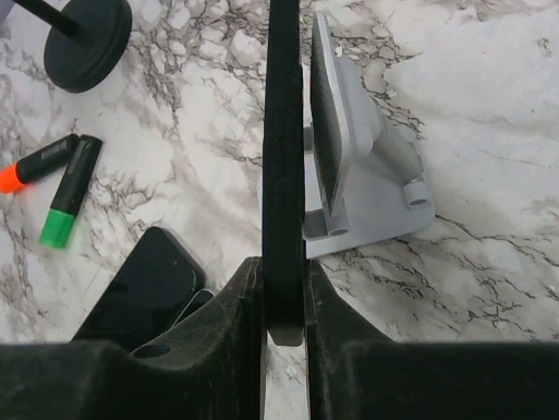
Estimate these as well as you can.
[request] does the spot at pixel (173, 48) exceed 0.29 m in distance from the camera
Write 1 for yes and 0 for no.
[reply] 1
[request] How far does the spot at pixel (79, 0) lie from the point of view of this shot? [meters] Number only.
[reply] 0.446
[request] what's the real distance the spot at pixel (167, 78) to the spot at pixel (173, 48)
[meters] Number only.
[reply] 0.029
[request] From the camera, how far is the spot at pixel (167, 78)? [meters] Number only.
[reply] 0.380
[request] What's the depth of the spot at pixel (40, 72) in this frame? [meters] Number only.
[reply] 0.486
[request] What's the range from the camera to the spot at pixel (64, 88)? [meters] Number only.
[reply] 0.441
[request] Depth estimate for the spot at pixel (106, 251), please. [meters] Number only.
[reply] 0.365
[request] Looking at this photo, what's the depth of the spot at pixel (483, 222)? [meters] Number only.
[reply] 0.227
